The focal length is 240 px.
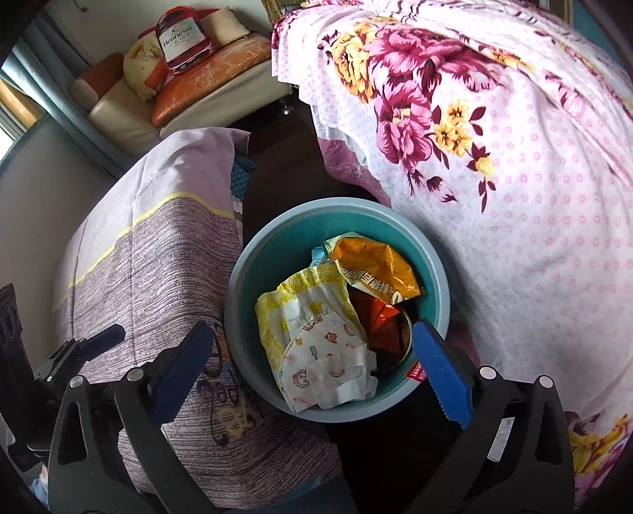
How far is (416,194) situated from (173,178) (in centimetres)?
33.1

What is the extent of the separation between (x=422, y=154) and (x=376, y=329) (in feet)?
0.677

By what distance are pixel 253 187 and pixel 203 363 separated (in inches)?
39.08

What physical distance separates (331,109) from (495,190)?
0.323 metres

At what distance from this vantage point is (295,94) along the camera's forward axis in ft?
3.424

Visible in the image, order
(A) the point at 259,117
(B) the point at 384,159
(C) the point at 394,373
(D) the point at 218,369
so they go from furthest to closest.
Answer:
(A) the point at 259,117 → (B) the point at 384,159 → (C) the point at 394,373 → (D) the point at 218,369

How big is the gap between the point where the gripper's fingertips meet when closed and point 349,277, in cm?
13.0

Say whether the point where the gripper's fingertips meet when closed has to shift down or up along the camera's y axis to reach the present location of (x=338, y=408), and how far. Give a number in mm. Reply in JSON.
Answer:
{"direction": "down", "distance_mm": 108}

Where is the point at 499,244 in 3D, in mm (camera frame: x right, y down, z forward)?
(154, -9, 158)

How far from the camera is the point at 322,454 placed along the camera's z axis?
0.203m

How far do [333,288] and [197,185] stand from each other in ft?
0.808

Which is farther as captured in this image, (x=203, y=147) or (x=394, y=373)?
(x=203, y=147)

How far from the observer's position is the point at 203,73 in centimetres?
77.9

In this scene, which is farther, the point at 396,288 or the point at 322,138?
the point at 322,138

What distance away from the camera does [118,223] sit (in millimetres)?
325

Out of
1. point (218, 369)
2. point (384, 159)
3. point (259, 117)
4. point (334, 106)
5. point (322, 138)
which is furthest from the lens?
point (259, 117)

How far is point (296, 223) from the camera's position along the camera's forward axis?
11.28 inches

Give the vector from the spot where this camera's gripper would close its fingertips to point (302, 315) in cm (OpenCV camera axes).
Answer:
(-1.2, 2.6, 11.8)

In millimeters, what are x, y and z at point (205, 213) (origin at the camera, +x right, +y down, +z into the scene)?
(-149, -57, 310)

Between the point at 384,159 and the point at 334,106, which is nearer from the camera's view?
the point at 384,159

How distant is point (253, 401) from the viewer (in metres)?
0.224

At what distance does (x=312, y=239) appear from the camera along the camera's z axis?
318 millimetres

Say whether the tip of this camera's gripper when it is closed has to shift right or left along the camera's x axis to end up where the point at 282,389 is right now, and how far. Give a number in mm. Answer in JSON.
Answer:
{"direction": "left", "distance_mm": 29}

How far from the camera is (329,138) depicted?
0.494 m

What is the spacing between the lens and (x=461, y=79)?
0.140 metres

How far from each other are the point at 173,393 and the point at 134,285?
25.8 centimetres

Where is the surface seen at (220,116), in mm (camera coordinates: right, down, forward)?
(-412, -619, 907)
